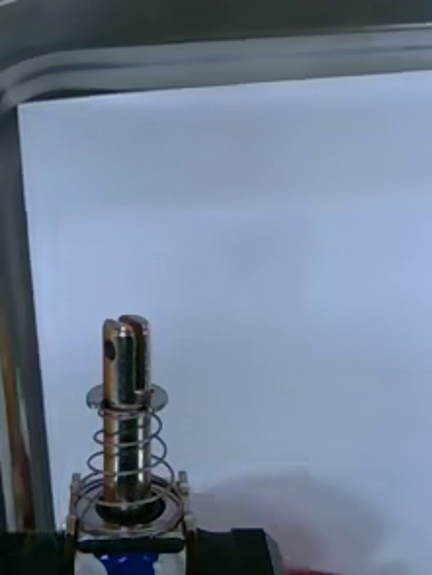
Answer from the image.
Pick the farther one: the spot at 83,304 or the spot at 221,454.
Looking at the spot at 83,304 and the spot at 221,454, the one further back is the spot at 221,454.
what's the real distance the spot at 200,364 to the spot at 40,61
A string stretched from the spot at 200,364 to the spot at 40,61 would measure 83 mm.
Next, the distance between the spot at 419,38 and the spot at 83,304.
Straight-line distance, the spot at 419,38 to the spot at 83,304: 84 mm.
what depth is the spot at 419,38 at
The camera sees the spot at 419,38 at a depth of 137 mm.
